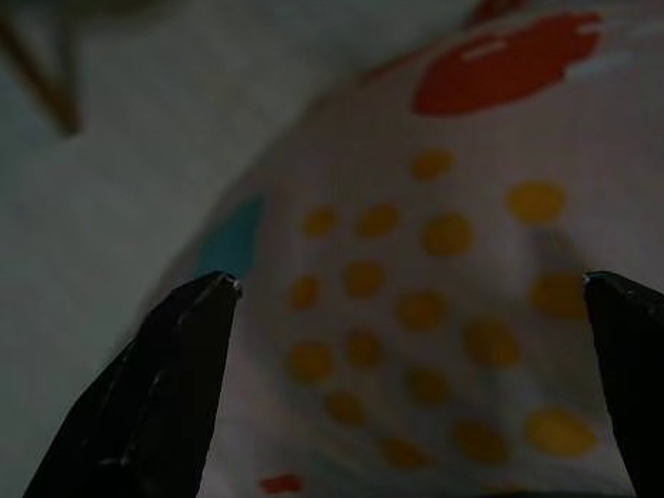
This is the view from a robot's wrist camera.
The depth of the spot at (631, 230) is 5.2 in.
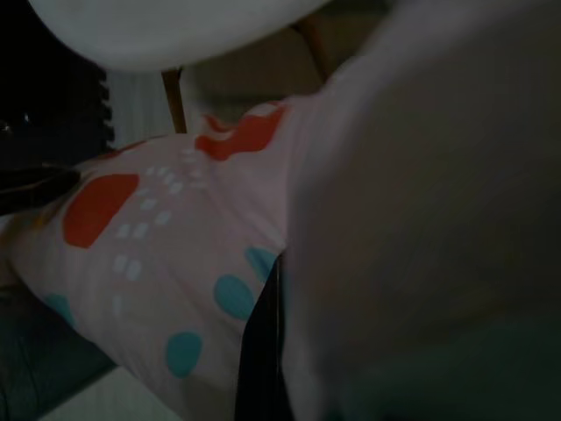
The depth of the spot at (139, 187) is 5.9 in.
